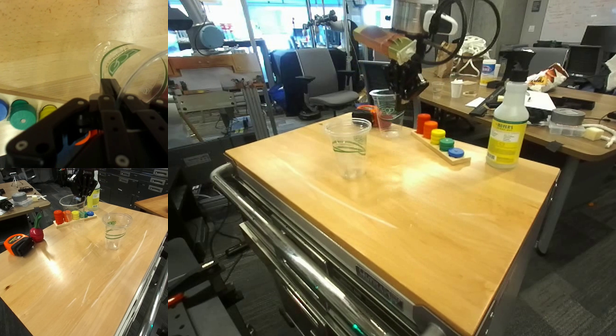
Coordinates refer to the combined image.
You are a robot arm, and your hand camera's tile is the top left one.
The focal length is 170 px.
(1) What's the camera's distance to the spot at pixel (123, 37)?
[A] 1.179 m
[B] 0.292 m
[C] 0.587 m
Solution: B
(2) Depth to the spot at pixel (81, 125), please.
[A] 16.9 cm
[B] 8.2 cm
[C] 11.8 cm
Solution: C
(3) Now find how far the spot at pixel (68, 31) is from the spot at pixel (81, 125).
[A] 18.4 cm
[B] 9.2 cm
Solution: A
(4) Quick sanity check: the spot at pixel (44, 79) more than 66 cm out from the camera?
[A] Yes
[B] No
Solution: B
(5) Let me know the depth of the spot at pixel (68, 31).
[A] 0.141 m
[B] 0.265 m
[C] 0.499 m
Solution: B
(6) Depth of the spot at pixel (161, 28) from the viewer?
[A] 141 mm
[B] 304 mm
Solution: B
